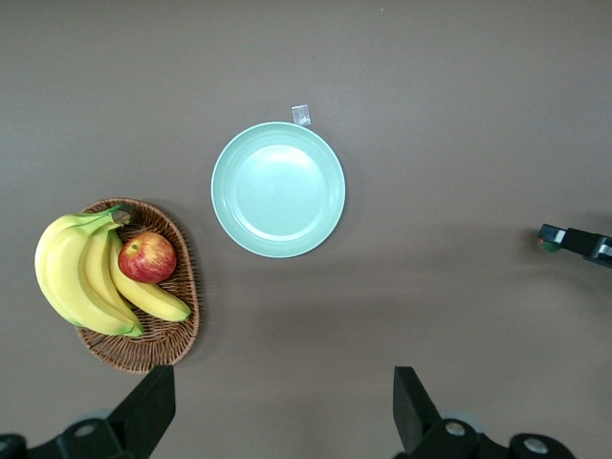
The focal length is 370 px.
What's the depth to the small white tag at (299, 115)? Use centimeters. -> Close to 54.2 cm.
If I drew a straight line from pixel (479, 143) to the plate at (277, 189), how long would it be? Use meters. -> Straight line: 0.302 m.
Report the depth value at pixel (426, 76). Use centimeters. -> 52.4 cm or so.
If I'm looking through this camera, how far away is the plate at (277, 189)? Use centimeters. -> I'd estimate 55.7 cm.
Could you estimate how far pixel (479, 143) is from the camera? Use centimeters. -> It's roughly 53.4 cm from the lens.
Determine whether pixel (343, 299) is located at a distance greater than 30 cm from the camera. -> Yes
